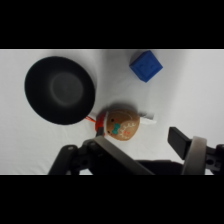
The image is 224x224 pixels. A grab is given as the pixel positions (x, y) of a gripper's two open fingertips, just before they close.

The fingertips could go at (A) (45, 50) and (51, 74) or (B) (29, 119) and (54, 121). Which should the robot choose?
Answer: A

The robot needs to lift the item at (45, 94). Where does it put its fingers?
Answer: [[62, 103], [65, 125]]

